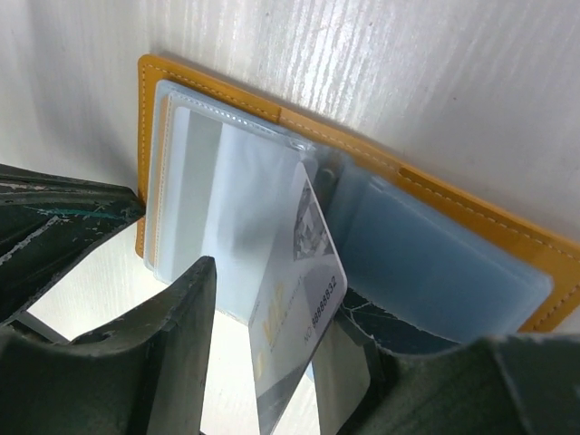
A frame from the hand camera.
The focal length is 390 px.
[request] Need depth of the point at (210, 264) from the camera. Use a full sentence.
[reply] The z-distance from the camera to the point at (210, 264) is 13.2 centimetres.
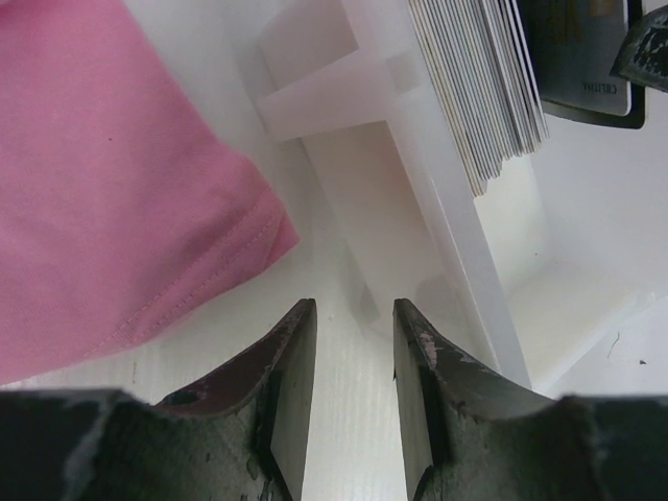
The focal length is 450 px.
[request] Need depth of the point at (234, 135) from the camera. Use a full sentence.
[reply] The z-distance from the camera to the point at (234, 135) is 14.9 centimetres.
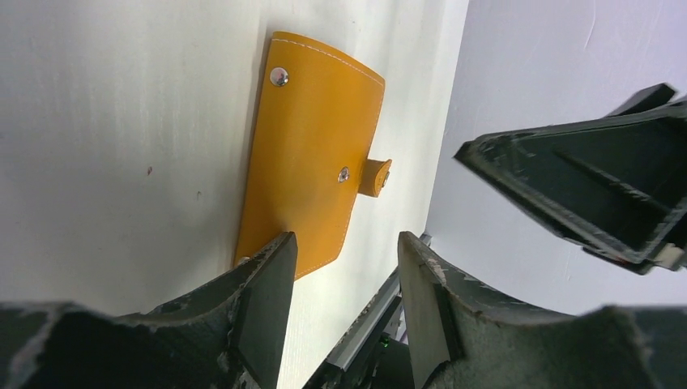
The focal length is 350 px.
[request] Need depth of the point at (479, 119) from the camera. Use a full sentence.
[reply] The z-distance from the camera to the point at (479, 119) is 57.1 centimetres.
